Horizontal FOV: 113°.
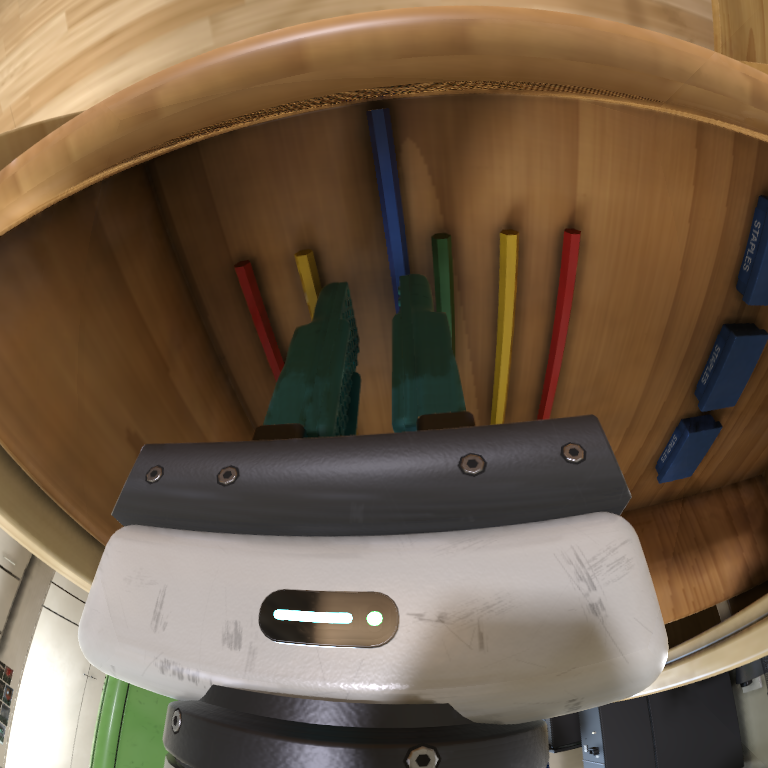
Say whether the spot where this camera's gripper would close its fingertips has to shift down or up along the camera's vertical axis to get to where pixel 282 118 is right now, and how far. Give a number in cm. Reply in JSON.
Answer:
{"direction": "up", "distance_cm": 6.8}

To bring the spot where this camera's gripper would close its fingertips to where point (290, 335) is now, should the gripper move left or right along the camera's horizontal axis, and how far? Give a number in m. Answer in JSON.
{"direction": "left", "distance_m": 0.043}

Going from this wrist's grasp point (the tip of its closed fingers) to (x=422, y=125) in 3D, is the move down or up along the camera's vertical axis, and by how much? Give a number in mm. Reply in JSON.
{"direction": "up", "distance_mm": 65}

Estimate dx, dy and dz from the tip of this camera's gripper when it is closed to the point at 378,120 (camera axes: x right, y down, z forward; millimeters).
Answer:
(0, -62, -37)

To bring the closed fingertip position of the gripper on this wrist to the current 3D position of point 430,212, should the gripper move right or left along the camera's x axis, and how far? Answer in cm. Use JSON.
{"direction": "right", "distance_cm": 2.1}

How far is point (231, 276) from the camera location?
161 millimetres

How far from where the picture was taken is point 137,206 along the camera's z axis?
12.3 cm

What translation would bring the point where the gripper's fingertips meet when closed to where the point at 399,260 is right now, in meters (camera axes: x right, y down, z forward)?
(0.008, -0.020, -0.001)

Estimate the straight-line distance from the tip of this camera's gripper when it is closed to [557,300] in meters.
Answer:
0.082

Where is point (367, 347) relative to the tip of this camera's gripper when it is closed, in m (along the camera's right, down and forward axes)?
(-0.006, 0.012, 0.036)

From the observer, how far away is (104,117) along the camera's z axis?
0.088ft

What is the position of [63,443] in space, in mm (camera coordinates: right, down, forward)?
(-94, 17, 87)

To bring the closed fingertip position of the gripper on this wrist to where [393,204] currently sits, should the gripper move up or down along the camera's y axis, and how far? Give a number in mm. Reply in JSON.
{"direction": "up", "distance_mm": 37}

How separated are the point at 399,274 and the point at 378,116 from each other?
0.209ft

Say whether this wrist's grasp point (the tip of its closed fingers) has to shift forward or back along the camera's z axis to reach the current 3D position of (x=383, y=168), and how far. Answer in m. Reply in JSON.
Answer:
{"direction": "back", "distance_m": 0.026}

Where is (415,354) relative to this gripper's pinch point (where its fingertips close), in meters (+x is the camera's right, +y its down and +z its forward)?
(0.010, 0.021, -0.049)

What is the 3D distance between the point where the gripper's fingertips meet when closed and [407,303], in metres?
0.029

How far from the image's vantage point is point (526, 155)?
125mm
